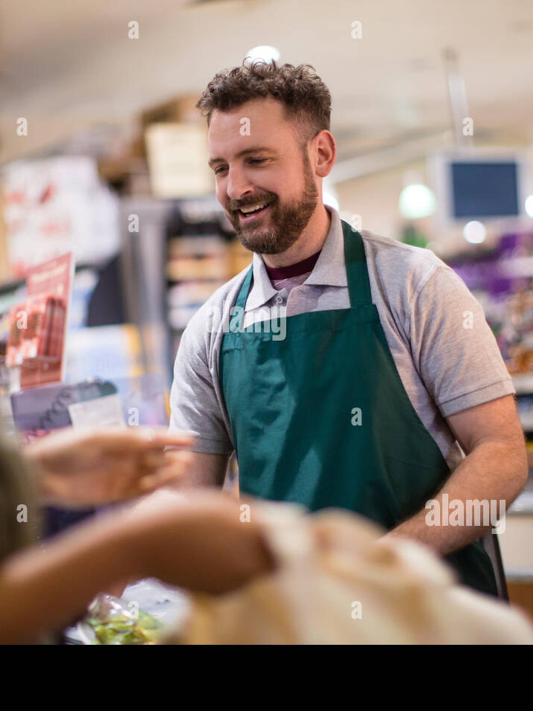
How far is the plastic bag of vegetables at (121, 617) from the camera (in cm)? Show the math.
Edge pixels: (77, 627), (163, 627)
Real size ≈ 16.5 cm
Apparent size = 163 - 77 = 86 px
Focal length ≈ 860 px
Depth = focal length * real size / apparent size = 860 * 16.5 / 86 = 165.0 cm
